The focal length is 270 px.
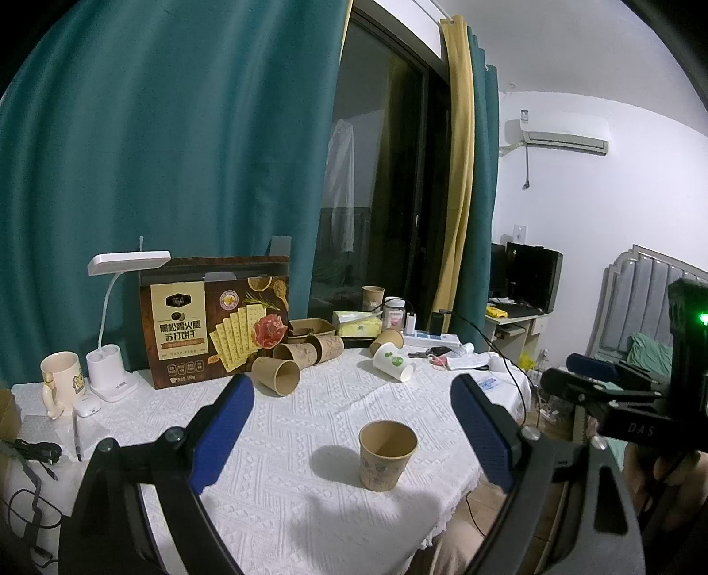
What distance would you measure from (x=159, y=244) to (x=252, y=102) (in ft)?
1.354

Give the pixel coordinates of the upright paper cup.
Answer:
(387,454)

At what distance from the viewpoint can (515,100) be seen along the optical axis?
155.3 centimetres

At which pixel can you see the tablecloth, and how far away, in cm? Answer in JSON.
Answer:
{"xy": [310, 425], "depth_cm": 43.3}

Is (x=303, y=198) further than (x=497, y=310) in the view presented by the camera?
No

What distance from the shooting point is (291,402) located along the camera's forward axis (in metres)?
0.493

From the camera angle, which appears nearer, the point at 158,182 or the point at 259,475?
the point at 259,475

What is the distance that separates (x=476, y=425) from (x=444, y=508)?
303mm

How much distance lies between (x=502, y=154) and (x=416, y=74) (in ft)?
3.936

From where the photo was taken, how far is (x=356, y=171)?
1.542 meters

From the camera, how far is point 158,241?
0.470 meters

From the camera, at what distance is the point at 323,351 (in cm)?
63.8

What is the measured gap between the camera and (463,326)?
1.280 m

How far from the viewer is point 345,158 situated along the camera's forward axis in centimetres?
152.5

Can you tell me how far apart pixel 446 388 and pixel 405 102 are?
4.934ft

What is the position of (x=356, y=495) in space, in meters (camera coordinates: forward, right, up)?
(0.292, 0.007, -0.256)

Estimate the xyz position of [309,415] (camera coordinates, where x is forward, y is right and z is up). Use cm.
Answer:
(46.2, -7.4, -20.8)

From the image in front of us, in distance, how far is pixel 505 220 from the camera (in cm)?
199.3

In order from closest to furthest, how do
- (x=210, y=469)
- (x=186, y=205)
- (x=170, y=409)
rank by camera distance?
(x=210, y=469) < (x=170, y=409) < (x=186, y=205)
